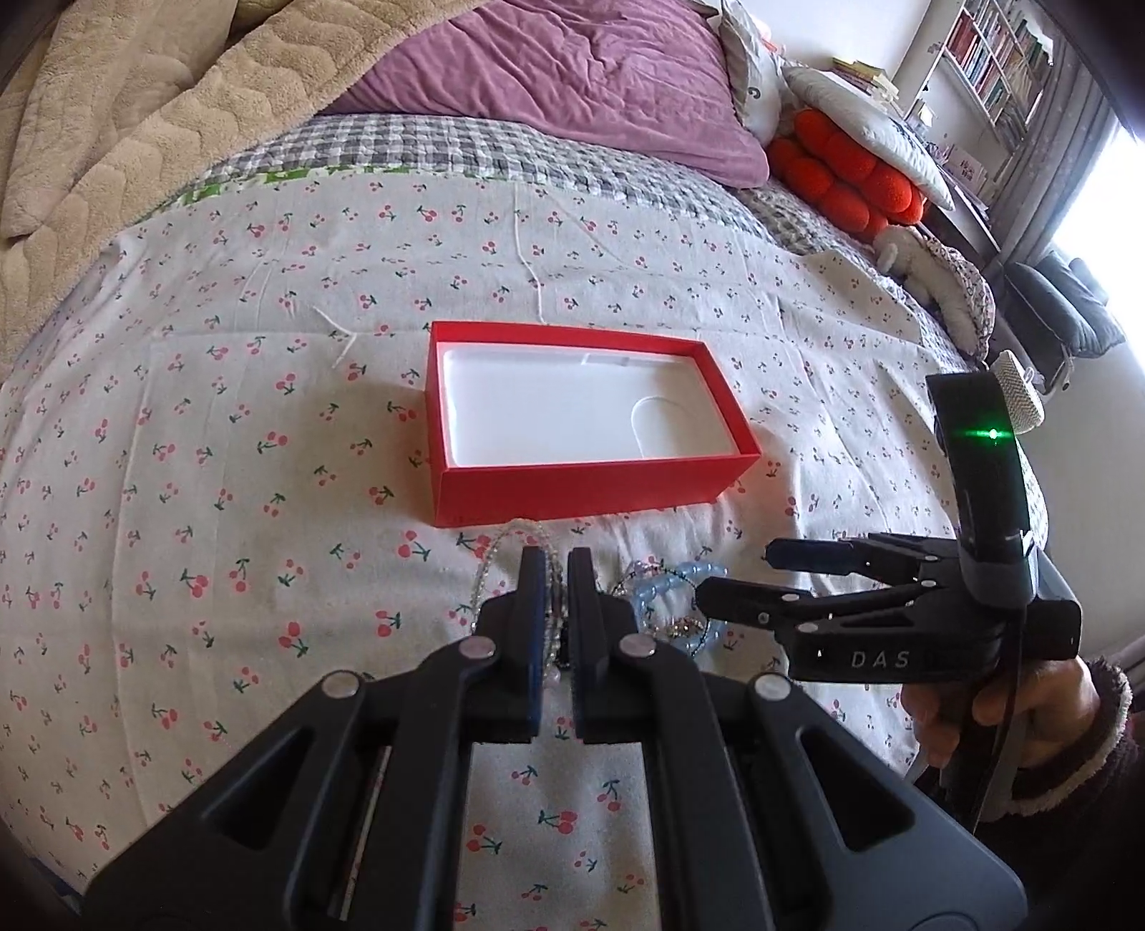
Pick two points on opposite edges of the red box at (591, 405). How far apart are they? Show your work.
Real size ≈ 10.7 cm
Edge pixels: (587, 328), (598, 513)
Size in pixels = √((598 − 587)² + (513 − 328)²) = 185 px
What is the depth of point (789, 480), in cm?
27.7
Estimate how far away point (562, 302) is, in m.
0.333
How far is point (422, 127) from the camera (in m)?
0.385
